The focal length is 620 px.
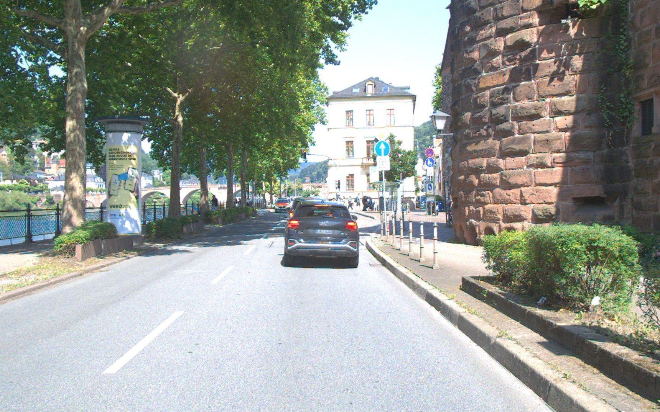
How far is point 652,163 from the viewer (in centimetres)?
1410

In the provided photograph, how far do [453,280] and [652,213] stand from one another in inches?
256

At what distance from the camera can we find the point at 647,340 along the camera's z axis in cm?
535

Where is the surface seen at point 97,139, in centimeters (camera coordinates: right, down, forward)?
(-1169, -321, 3103)

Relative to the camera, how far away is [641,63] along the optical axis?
1448 centimetres

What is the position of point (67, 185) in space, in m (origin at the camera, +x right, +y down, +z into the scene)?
(-7.44, -0.55, 17.45)

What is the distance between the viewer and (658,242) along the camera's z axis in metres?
12.7

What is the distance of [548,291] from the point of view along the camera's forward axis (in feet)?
23.3

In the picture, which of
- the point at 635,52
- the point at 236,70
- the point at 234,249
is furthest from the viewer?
the point at 236,70

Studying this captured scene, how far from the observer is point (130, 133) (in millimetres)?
21576

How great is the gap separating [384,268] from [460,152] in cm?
532

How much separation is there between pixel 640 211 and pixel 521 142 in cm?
320

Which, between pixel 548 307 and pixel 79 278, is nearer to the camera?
pixel 548 307

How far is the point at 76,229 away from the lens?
17357 millimetres

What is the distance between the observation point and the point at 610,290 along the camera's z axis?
6.55 m

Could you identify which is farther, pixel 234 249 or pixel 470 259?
pixel 234 249

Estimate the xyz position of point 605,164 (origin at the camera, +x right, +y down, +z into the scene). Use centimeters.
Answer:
(670, -95, 1511)

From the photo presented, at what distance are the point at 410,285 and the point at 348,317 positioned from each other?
3372 millimetres

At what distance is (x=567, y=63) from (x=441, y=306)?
8.80 m

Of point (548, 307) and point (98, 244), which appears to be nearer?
point (548, 307)

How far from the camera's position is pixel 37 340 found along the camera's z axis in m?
7.09

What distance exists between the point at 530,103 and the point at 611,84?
6.20ft

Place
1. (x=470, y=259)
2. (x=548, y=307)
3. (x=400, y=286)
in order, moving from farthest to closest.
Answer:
(x=470, y=259)
(x=400, y=286)
(x=548, y=307)
